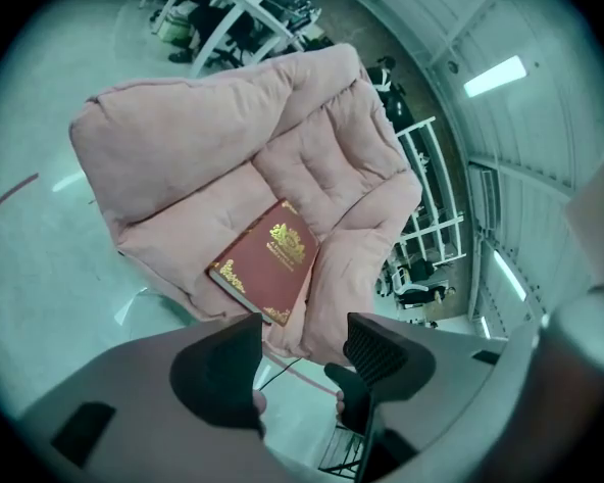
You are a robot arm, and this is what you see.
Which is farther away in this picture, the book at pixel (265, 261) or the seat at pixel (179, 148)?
the book
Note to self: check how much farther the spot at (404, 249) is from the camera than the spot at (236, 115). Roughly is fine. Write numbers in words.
two hundred seventy-eight centimetres
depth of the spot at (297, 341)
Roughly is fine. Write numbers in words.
thirty-two centimetres
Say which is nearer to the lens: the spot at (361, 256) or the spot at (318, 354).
the spot at (318, 354)
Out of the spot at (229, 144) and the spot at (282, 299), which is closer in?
the spot at (229, 144)
